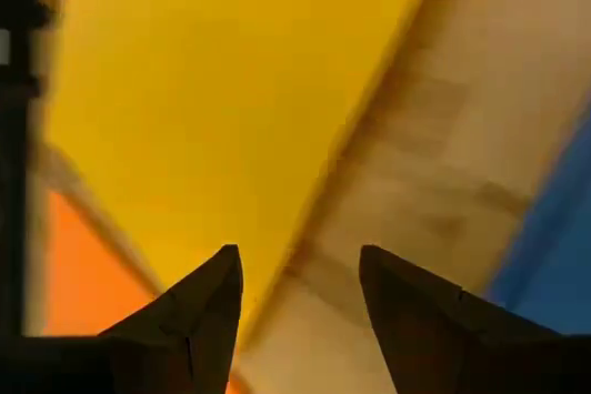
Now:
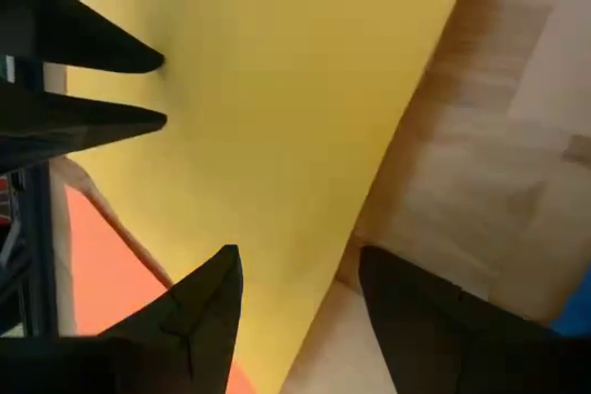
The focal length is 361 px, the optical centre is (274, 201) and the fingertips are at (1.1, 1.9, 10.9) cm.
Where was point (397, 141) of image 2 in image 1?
[340, 169]
